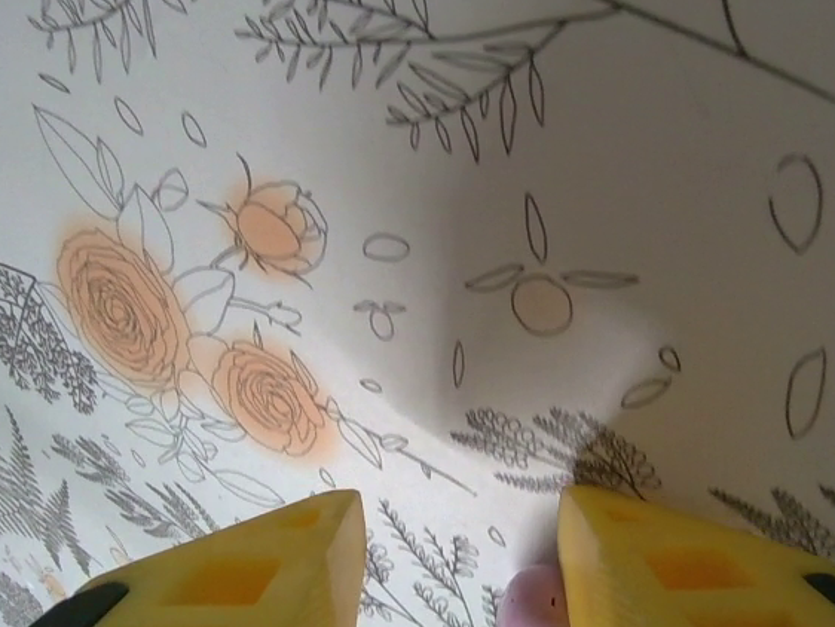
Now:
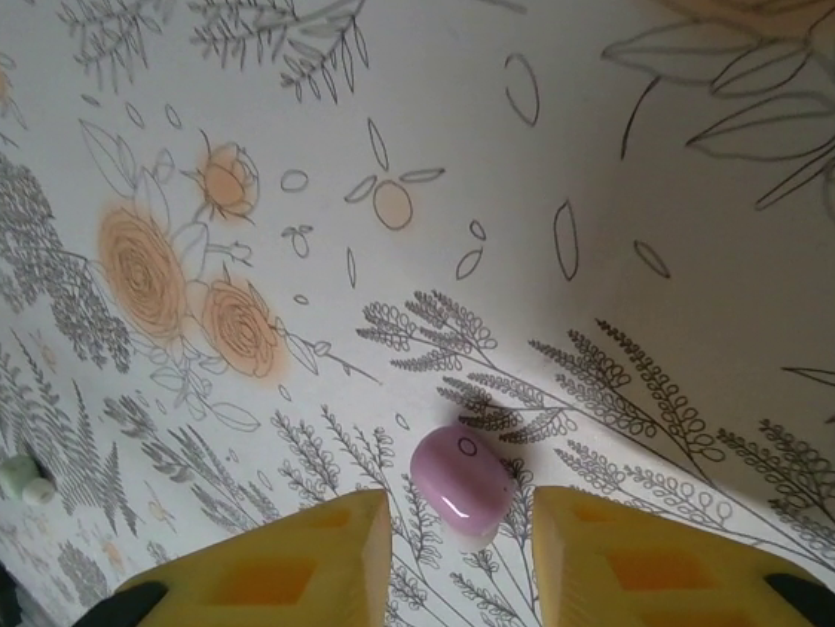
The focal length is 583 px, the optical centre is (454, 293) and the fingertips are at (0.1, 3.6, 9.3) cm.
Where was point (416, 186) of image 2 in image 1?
[586, 290]
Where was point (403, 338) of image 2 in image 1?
[521, 453]
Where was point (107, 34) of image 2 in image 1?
out of view
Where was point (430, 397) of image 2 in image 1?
[544, 520]
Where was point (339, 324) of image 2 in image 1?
[425, 422]
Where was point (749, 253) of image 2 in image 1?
out of view
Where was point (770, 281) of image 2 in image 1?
out of view
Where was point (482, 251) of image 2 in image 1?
[669, 383]
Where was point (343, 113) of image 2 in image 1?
[487, 178]
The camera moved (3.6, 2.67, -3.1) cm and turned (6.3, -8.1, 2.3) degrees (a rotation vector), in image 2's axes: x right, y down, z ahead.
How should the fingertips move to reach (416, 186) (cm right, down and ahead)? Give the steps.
Same point in image 1: (586, 290)
Lens distortion: small
Corrected for the turn = (586, 290) rotated by (-6.3, 8.1, -2.3) degrees = (678, 348)
Disparity in x = 678 - 416 = 262 px
Pixels from centre = 678 - 454 = 224 px
Depth = (focal length × move right - pixels from centre × move ahead) / disparity = (583 × 3.6 - 224 × (-3.1)) / 262 = (2098.8 - (-694.4)) / 262 = 2793.2 / 262 = 10.7 cm
Right of the camera = (x - centre x) × depth / focal length = (416 - 454) × 10.7 / 583 = -0.7 cm
Down from the camera = (y - centre y) × depth / focal length = (186 - 293) × 10.7 / 583 = -2.0 cm
Offset = (right, down, depth) - fingertips = (-0.7, -2.0, 10.7) - (0.1, 3.6, 9.3) = (-0.8, -5.6, 1.4) cm
Between the fingers? no
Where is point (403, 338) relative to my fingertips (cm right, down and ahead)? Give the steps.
Same point in image 1: (521, 453)
Lens distortion: small
Corrected for the turn = (521, 453) rotated by (-6.3, 8.1, -2.3) degrees = (619, 525)
Disparity in x = 619 - 403 = 216 px
Pixels from centre = 619 - 454 = 165 px
Depth = (focal length × move right - pixels from centre × move ahead) / disparity = (583 × 3.6 - 165 × (-3.1)) / 216 = (2098.8 - (-511.5)) / 216 = 2610.3 / 216 = 12.1 cm
Right of the camera = (x - centre x) × depth / focal length = (403 - 454) × 12.1 / 583 = -1.1 cm
Down from the camera = (y - centre y) × depth / focal length = (338 - 293) × 12.1 / 583 = 0.9 cm
Offset = (right, down, depth) - fingertips = (-1.1, 0.9, 12.1) - (0.1, 3.6, 9.3) = (-1.2, -2.7, 2.8) cm
Between the fingers? no
